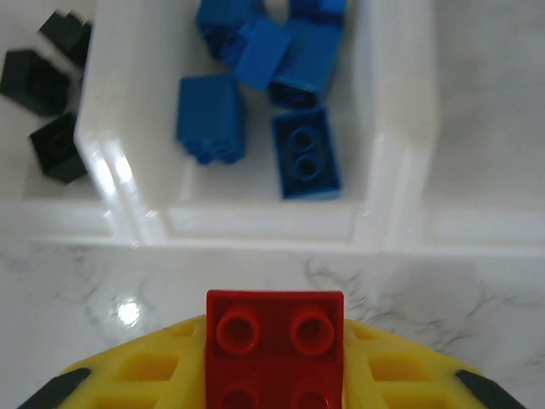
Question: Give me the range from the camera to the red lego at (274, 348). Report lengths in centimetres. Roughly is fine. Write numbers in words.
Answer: Seven centimetres.

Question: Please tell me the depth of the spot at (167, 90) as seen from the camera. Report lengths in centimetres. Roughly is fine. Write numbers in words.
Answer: Seventeen centimetres.

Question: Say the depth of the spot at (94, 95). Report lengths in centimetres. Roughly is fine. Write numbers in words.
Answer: Fourteen centimetres.

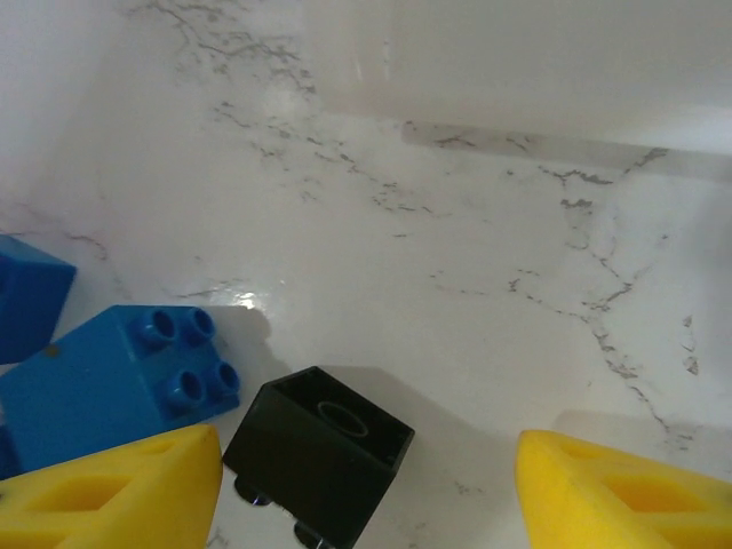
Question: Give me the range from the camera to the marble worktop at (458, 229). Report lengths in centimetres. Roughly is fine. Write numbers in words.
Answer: Eleven centimetres.

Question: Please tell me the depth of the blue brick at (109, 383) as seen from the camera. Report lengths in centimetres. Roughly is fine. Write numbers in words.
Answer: Ten centimetres.

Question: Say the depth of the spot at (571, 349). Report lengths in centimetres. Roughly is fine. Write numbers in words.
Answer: Eleven centimetres.

